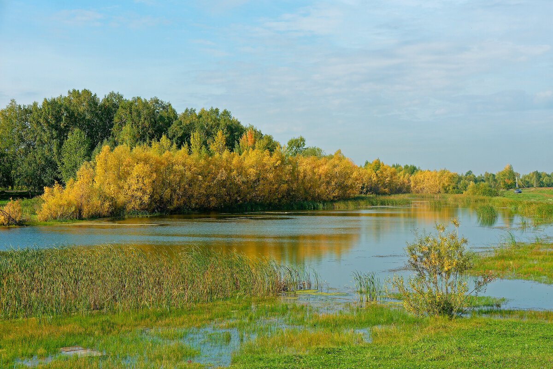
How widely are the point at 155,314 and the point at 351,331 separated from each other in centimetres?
587

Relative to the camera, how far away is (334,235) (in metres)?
36.3

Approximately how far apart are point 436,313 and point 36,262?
49.7 feet

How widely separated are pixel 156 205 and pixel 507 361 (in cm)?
5560

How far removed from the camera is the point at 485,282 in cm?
1233

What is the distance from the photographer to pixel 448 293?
12297 mm

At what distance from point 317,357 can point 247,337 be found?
8.66ft

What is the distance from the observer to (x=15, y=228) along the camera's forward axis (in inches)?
1421

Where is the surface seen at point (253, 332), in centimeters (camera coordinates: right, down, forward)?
(-60, 390, 1114)

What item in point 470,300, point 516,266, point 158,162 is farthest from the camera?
point 158,162

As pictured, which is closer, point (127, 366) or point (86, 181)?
point (127, 366)

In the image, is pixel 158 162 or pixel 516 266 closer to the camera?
pixel 516 266

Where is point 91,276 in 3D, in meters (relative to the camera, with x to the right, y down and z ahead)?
(-6.73, 3.34, 15.41)

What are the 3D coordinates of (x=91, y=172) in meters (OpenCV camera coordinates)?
(-22.54, -1.43, 51.62)

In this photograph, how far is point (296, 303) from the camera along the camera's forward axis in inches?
568

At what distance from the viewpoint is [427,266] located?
12188 millimetres

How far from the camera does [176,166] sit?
61688mm

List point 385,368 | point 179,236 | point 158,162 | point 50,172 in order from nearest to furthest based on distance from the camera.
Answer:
point 385,368 → point 179,236 → point 158,162 → point 50,172

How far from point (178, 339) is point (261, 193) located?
63.9 meters

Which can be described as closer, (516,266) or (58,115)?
(516,266)

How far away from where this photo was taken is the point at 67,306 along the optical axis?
13086 mm

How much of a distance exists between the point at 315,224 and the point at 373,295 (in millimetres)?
31296

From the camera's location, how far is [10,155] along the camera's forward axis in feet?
244
